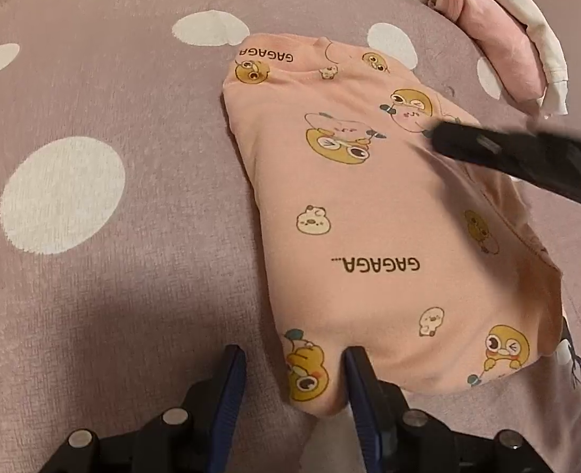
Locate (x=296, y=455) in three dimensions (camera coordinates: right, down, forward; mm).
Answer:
(2, 78, 98)

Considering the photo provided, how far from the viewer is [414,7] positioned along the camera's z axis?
0.33 m

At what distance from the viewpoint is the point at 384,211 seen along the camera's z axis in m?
0.13

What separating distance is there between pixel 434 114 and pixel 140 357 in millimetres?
226

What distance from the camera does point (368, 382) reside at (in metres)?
0.09

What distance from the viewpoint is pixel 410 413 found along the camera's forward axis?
0.07m

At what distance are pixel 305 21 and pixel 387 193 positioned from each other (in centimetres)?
23.7

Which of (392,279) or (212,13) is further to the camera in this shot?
(212,13)

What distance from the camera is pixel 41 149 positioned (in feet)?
0.42

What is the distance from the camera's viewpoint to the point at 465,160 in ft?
0.46

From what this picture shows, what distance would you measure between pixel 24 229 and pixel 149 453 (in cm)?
11.1

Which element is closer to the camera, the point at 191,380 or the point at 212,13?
the point at 191,380

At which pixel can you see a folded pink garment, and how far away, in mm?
[377,223], 130 mm

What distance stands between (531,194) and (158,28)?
0.38m

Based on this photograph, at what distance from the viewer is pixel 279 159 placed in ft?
0.47

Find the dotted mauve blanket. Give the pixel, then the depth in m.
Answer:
(83, 272), 0.108 m

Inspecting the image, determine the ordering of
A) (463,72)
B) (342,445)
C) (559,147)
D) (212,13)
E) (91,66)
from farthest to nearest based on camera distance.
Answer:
(463,72)
(212,13)
(91,66)
(342,445)
(559,147)

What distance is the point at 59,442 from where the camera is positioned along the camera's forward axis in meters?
0.07

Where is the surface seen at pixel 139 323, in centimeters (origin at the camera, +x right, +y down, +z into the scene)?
(-5.5, 3.0, 10.7)
